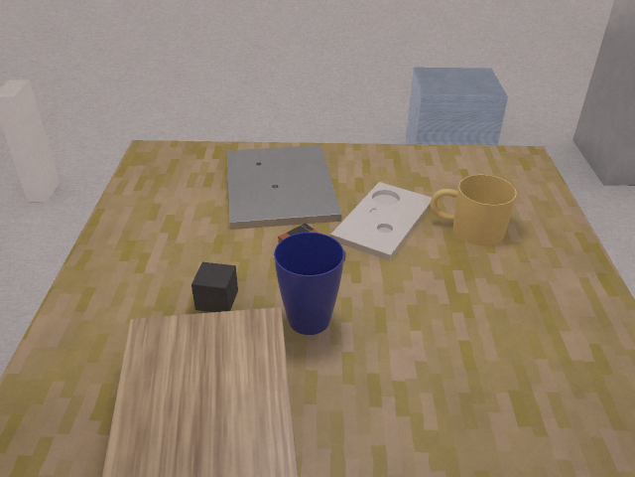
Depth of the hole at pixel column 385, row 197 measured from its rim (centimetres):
0.9
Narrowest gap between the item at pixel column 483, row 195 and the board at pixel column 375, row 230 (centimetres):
2.1
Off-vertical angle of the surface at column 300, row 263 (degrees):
7
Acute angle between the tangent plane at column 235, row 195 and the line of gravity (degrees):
90
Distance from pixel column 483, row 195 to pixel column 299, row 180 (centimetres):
28.5
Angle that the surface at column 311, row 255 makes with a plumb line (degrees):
6
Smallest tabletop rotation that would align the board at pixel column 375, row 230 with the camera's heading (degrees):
29
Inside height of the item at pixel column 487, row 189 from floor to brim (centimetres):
6.6
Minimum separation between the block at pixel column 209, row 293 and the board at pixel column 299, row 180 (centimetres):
12.6
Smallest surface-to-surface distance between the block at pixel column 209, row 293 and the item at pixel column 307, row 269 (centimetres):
6.5
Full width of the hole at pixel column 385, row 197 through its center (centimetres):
4.3
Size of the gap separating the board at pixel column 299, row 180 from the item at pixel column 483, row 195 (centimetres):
12.9
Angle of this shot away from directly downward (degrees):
53
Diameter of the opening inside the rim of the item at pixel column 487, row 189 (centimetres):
7.6
